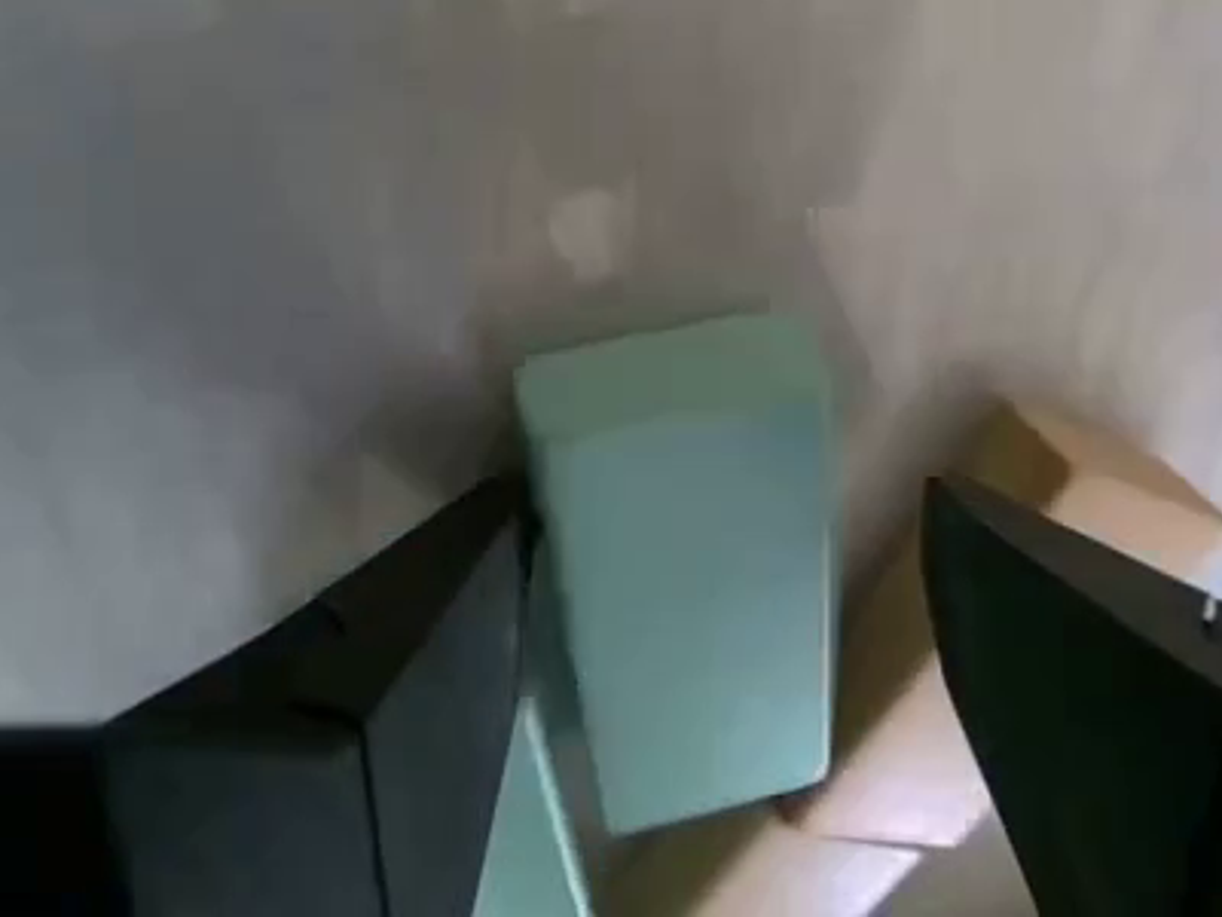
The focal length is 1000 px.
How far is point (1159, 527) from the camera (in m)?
0.116
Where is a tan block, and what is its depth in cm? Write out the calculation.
Position in the image: (728, 866)
Edges: (627, 860), (918, 860)
Size in the image = 918 - 627 = 291 px
Real size: about 4.3 cm
Depth = focal length * real size / size in the image = 1000 * 4.3 / 291 = 14.8 cm
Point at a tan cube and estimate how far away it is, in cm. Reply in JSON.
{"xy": [905, 796], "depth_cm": 13.5}
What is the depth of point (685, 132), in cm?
10.0
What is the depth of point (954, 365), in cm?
12.2
